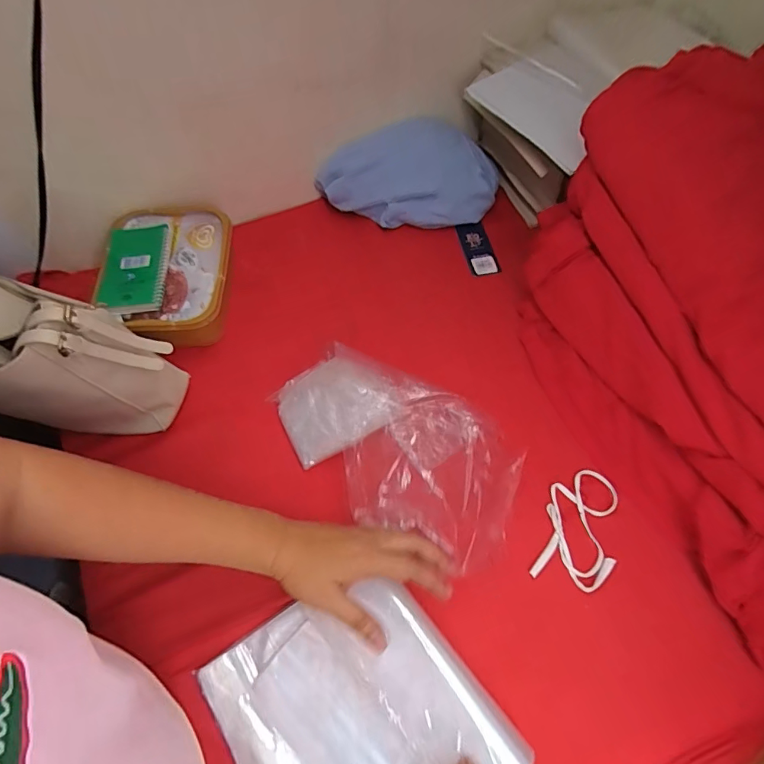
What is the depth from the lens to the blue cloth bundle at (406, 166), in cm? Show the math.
Edge pixels: (315, 179), (498, 179)
Actual size parallel to the image plane ≈ 29.9 cm
Apparent size = 498 − 315 = 183 px
Focal length ≈ 460 px
Depth = focal length × actual size / apparent size = 460 × 29.9 / 183 = 75.2 cm
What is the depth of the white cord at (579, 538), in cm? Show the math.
Edge pixels: (584, 469), (585, 593)
Actual size parallel to the image plane ≈ 14.5 cm
Apparent size = √((585 − 584)² + (593 − 469)²) = 124 px
Depth = focal length × actual size / apparent size = 460 × 14.5 / 124 = 53.8 cm
